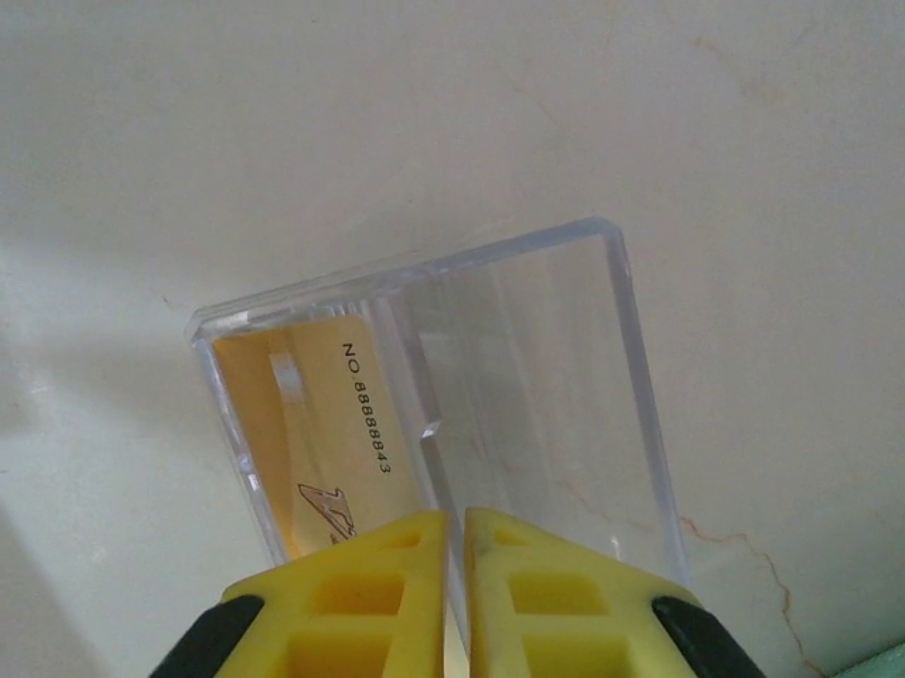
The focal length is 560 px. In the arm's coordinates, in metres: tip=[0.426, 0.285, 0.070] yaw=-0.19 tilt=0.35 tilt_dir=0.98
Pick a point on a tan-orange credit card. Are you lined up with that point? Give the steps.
Tan-orange credit card: pixel (304, 424)
Where the gripper would land: (429, 442)
Error right in the image ≈ -0.029 m
Error up in the image ≈ 0.012 m
Image right, in the arm's axes = (cos(yaw), sin(yaw)) = (cos(-0.19), sin(-0.19)) = (0.982, -0.189)
Image up, in the arm's axes = (-sin(yaw), cos(yaw)) = (0.189, 0.982)
Move = error right × image right + error up × image up = -0.029 × (0.982, -0.189) + 0.012 × (0.189, 0.982) = (-0.026, 0.017) m
Goal = tip + move = (0.426, 0.285) + (-0.026, 0.017) = (0.400, 0.302) m
Length of the move = √((-0.026)² + 0.017²) = 0.031 m
Lined up (within 0.02 m)? 0.031 ≥ 0.02, so no
